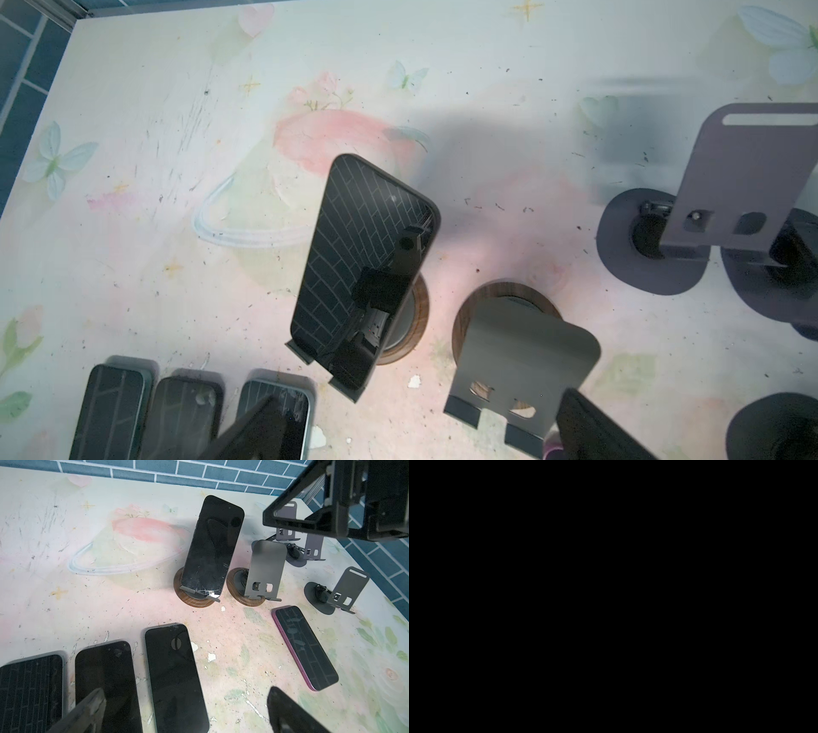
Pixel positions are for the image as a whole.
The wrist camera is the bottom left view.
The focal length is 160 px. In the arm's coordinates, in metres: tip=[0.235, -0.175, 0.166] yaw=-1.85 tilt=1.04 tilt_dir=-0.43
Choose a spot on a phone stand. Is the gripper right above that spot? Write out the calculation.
Phone stand: pixel (194, 603)
Going straight down, the gripper lands at: (153, 704)
Error right in the picture ≈ 0.061 m
Error up in the picture ≈ 0.151 m
Picture right, in the arm's axes = (cos(yaw), sin(yaw)) = (cos(-1.85), sin(-1.85)) = (-0.276, -0.961)
Picture up, in the arm's axes = (-sin(yaw), cos(yaw)) = (0.961, -0.276)
Move = error right × picture right + error up × picture up = 0.061 × (-0.276, -0.961) + 0.151 × (0.961, -0.276) = (0.128, -0.100) m
Target = tip + move = (0.235, -0.175) + (0.128, -0.100) = (0.363, -0.275) m
Distance to move = √(0.128² + (-0.100)²) = 0.162 m
Lined up (within 0.02 m)? 0.162 ≥ 0.02, so no
